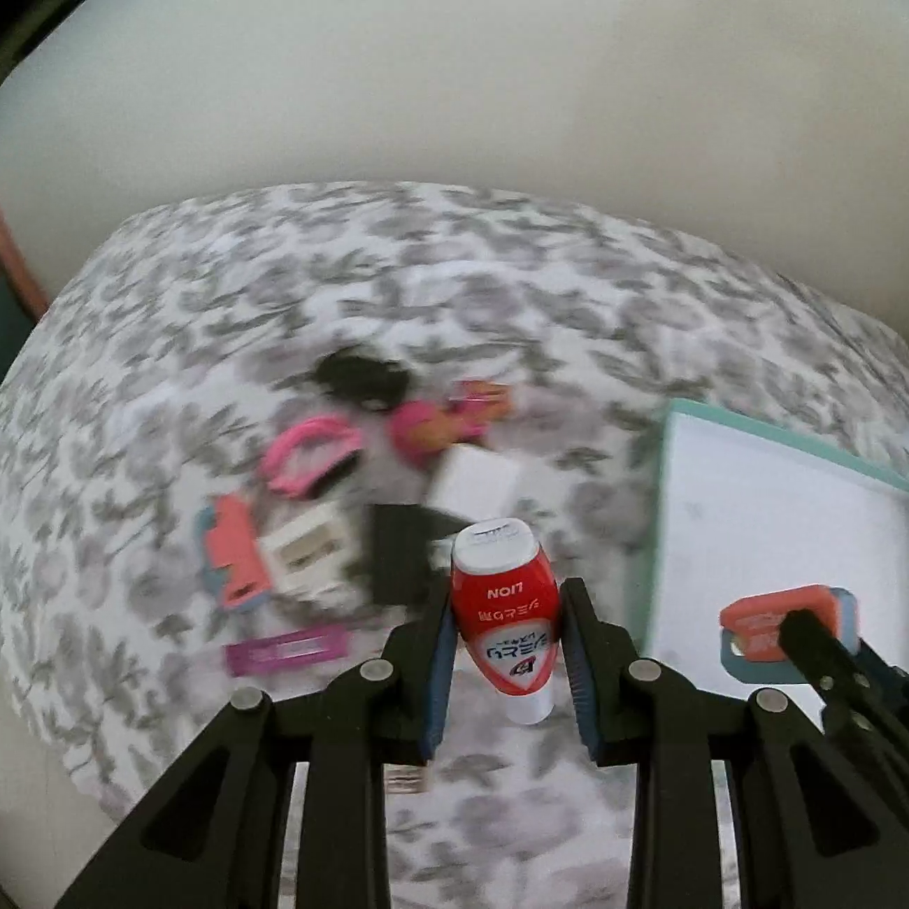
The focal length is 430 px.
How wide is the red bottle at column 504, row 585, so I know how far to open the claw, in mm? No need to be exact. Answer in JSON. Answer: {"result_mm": 26}
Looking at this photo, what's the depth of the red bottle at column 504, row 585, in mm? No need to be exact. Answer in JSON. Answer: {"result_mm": 99}
